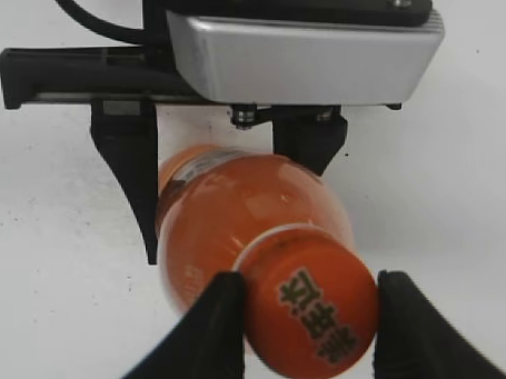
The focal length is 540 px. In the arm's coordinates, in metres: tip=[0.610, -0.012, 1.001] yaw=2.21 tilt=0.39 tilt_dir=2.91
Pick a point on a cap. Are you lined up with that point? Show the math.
Cap: at (313, 315)
Where the gripper would land: (311, 317)
Error right in the picture ≈ -0.004 m
Error up in the picture ≈ 0.005 m
Picture right, in the arm's axes = (cos(yaw), sin(yaw)) = (cos(2.21), sin(2.21)) = (-0.597, 0.803)
Picture up, in the arm's axes = (-sin(yaw), cos(yaw)) = (-0.803, -0.597)
Move = error right × picture right + error up × picture up = -0.004 × (-0.597, 0.803) + 0.005 × (-0.803, -0.597) = (-0.002, -0.006) m
Goal = tip + move = (0.610, -0.012) + (-0.002, -0.006) = (0.608, -0.018) m
Distance to move = √((-0.002)² + (-0.006)²) = 0.006 m
Lined up (within 0.02 m)? 0.006 < 0.02, so yes
